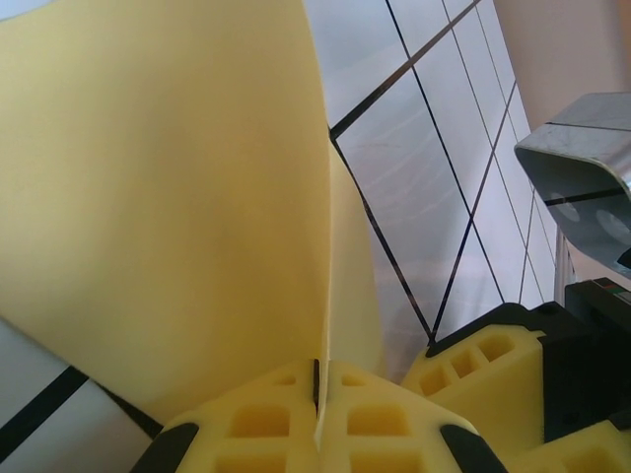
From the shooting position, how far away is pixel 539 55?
44.0 cm

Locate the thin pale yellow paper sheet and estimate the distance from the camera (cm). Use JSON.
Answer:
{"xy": [168, 198], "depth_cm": 8.4}

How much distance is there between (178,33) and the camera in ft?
0.303

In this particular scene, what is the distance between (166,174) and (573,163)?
91mm

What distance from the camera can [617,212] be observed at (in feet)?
0.283

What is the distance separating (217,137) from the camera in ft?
0.317

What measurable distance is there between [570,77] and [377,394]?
51.0cm

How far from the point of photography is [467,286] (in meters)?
0.220

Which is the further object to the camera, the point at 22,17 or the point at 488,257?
the point at 488,257

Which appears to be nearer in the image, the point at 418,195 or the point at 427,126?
the point at 418,195

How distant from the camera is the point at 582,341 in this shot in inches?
4.47

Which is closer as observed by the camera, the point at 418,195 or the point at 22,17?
the point at 22,17

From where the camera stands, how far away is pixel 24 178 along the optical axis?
2.55 inches

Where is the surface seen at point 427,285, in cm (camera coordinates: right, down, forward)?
(5.2, 2.1, 17.9)

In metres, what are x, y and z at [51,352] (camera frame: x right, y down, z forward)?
(-0.044, 0.019, 0.064)

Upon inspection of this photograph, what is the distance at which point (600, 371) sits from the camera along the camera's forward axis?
0.379 ft

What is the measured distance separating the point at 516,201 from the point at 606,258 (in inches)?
10.36
